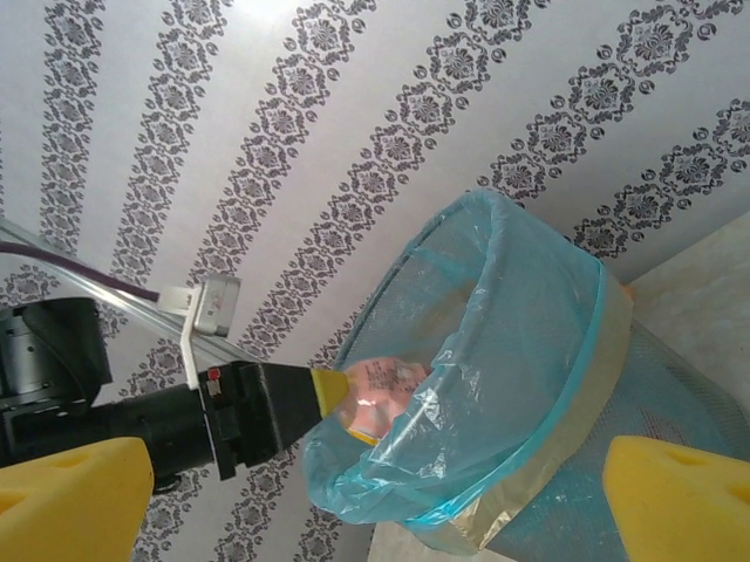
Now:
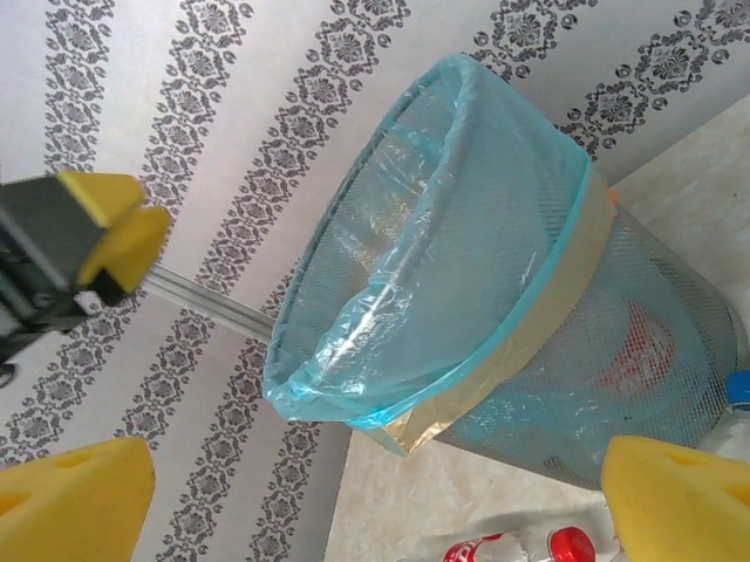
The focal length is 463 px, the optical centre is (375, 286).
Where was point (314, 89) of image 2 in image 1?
[365, 181]
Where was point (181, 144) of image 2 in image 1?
[240, 223]
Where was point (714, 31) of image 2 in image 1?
[730, 144]
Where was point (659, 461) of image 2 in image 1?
on the gripper
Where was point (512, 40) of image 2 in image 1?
[546, 146]
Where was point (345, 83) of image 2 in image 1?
[393, 176]
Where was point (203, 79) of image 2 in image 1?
[267, 169]
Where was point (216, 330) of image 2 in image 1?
hidden
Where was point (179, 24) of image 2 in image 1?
[252, 125]
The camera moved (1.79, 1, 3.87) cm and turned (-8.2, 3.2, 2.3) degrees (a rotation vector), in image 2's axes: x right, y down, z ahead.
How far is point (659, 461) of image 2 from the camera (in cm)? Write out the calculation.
In image 1: it moves with the camera, so can't triangulate
Estimated depth ~ 7.7 cm
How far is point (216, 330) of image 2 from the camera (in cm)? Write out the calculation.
In image 1: hidden, so can't triangulate
Estimated depth ~ 89.0 cm
